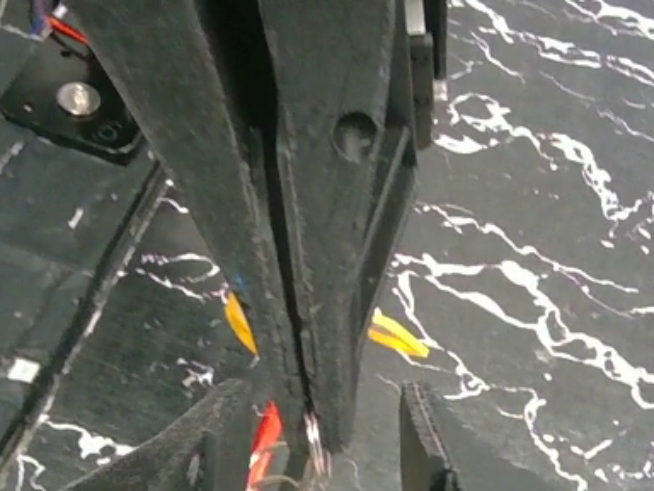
Check if the surface at <452, 65> is closer to camera than the surface at <453, 394>.
[A] Yes
[B] No
Answer: [B]
Find the depth of the surface at <106, 488>.
[A] 5.8 cm
[B] 8.8 cm
[C] 2.5 cm
[D] 3.8 cm
Answer: [B]
What's the depth of the surface at <60, 283> in this frame?
[A] 207.7 cm
[B] 61.3 cm
[C] 33.3 cm
[D] 112.9 cm
Answer: [C]
Distance of the surface at <104, 12> from the lens?
[A] 35.6 cm
[B] 61.4 cm
[C] 20.6 cm
[D] 12.0 cm
Answer: [D]
If I'm looking through this camera, how far away is the surface at <281, 167>?
[A] 6.8 cm
[B] 14.3 cm
[C] 30.2 cm
[D] 63.8 cm
Answer: [B]
Under 10 cm from the camera, the surface at <205, 213>?
[A] No
[B] Yes
Answer: [A]
